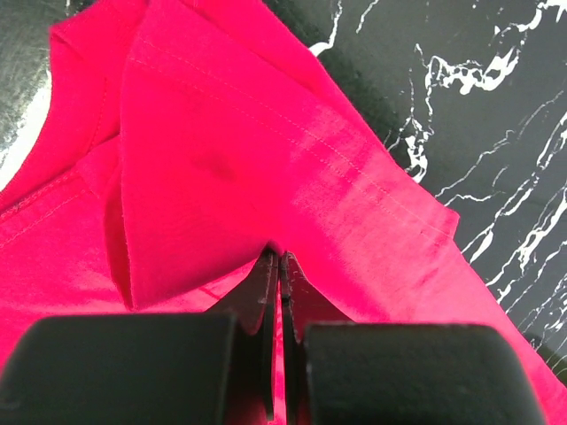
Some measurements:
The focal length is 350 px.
Quick one: depth of the point at column 485, row 227?
25.1 cm
Range to the point at column 423, row 294?
23.7 cm
Find the distance between the point at column 539, row 300 and the camera.
32.3 cm
As seen in the photo, which lies farther from the camera: the point at column 299, row 275 or the point at column 117, row 101?
the point at column 117, row 101
